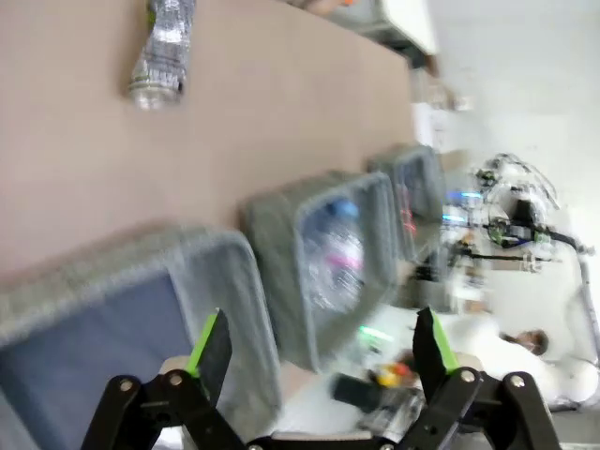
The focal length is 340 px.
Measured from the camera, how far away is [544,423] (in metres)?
0.07

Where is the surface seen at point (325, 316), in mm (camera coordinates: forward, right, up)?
(532, 35, -139)

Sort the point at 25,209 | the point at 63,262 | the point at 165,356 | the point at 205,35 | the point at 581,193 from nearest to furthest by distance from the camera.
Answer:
the point at 25,209 < the point at 63,262 < the point at 165,356 < the point at 205,35 < the point at 581,193

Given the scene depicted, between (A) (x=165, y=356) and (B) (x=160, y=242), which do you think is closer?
(B) (x=160, y=242)

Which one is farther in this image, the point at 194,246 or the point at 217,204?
the point at 217,204

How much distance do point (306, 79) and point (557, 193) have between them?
312.7 centimetres

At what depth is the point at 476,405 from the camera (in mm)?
86

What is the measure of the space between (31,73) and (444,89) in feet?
8.12

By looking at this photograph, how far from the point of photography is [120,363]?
26.6 centimetres

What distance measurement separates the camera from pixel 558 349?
8.943ft

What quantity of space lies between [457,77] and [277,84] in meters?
3.13

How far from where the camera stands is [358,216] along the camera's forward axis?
0.60 m

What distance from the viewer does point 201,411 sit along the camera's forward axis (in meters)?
0.09

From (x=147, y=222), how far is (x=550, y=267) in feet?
11.53

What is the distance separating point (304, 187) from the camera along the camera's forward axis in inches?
17.65

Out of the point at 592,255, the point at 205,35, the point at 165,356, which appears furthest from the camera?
the point at 592,255

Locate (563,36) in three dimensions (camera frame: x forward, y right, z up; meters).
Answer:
(2.051, 2.383, 1.777)

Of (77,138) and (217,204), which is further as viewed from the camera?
(217,204)

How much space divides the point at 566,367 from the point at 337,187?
30.80 inches

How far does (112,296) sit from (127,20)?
0.26 metres

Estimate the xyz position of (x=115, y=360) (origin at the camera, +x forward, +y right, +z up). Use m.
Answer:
(0.263, -0.173, -0.120)

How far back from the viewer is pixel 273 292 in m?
0.39

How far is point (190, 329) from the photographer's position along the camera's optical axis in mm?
333
